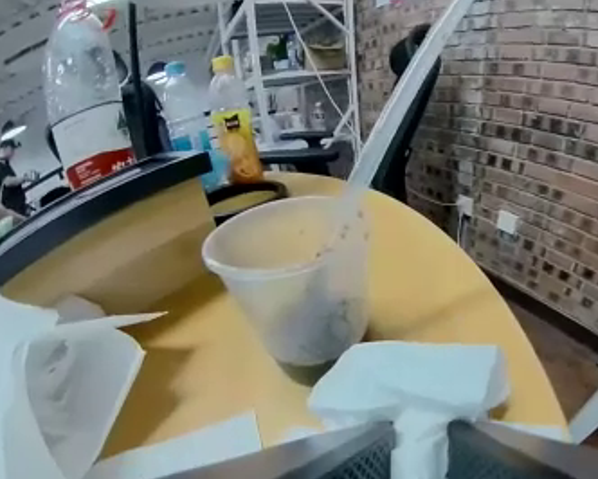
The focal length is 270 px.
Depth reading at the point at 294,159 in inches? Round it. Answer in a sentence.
The point at 294,159 appears at a camera distance of 32 inches.
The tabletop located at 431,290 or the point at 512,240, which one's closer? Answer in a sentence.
Comparing the point at 512,240 and the tabletop located at 431,290, the smaller distance from the camera belongs to the tabletop located at 431,290.
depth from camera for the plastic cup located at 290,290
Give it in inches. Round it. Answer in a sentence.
Measured from the camera, the plastic cup located at 290,290 is 4 inches away.
